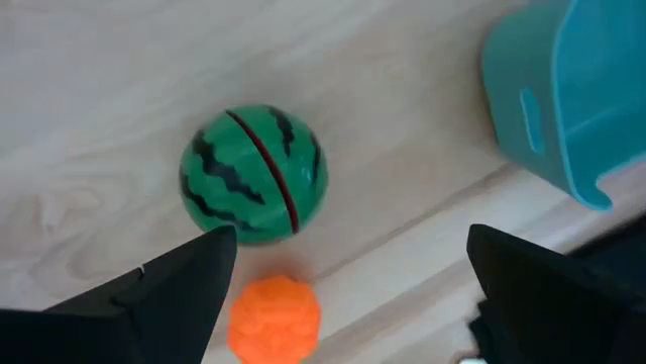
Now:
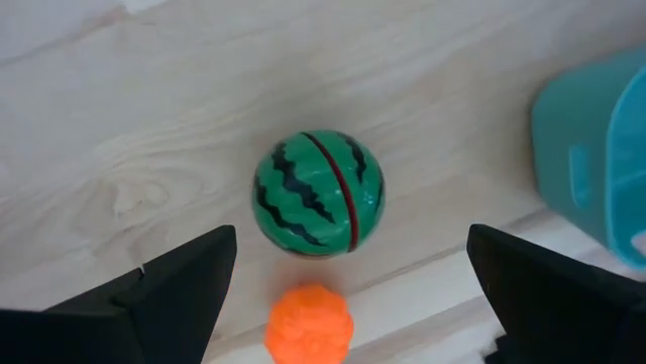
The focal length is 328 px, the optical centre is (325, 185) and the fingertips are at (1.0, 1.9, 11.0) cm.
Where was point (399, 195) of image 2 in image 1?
[352, 166]
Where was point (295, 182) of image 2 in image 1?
[216, 165]
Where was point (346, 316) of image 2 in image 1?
[313, 305]
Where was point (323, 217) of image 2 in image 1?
[252, 200]
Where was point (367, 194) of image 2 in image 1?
[305, 169]
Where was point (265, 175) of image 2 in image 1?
[186, 162]
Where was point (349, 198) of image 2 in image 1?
[278, 174]
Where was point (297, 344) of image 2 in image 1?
[258, 339]
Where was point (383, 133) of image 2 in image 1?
[323, 103]
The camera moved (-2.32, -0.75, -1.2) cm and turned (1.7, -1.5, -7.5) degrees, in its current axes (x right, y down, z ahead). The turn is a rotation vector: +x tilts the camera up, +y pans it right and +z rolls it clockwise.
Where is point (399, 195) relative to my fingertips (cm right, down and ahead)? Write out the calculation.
In image 1: (352, 166)
Lens distortion: small
With the camera's turn undone = (352, 166) rotated by (-1.7, 1.5, 7.5) degrees = (362, 180)
Disparity in x = 362 − 399 = -37 px
Pixels from centre = 362 − 325 = 37 px
Depth = (focal length × move right − pixels from centre × move ahead) ÷ disparity = (328 × (-2.32) − 37 × (-1.2)) ÷ (-37) = (-760.96 − (-44.4)) ÷ (-37) = -716.56 ÷ (-37) = 19.4 cm
Right of the camera = (x − centre x) × depth ÷ focal length = (399 − 325) × 19.4 ÷ 328 = 4.4 cm
Down from the camera = (y − centre y) × depth ÷ focal length = (195 − 185) × 19.4 ÷ 328 = 0.6 cm
From the fingertips = (right, down, depth) − fingertips = (4.4, 0.6, 19.4) − (1.0, 1.9, 11.0) = (3.4, -1.3, 8.4) cm
Is that point where the fingertips would close? no
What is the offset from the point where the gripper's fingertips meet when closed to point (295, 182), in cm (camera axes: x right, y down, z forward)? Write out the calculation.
In image 1: (216, 165)
Lens distortion: small
With the camera's turn undone = (216, 165) rotated by (-1.7, 1.5, 7.5) degrees = (228, 162)
Disparity in x = 228 − 295 = -67 px
Pixels from centre = 228 − 325 = -97 px
Depth = (focal length × move right − pixels from centre × move ahead) ÷ disparity = (328 × (-2.32) − (-97) × (-1.2)) ÷ (-67) = (-760.96 − 116.4) ÷ (-67) = -877.36 ÷ (-67) = 13.1 cm
Right of the camera = (x − centre x) × depth ÷ focal length = (295 − 325) × 13.1 ÷ 328 = -1.2 cm
Down from the camera = (y − centre y) × depth ÷ focal length = (182 − 185) × 13.1 ÷ 328 = -0.1 cm
From the fingertips = (right, down, depth) − fingertips = (-1.2, -0.1, 13.1) − (1.0, 1.9, 11.0) = (-2.2, -2.0, 2.1) cm
Is that point where the fingertips would close? no
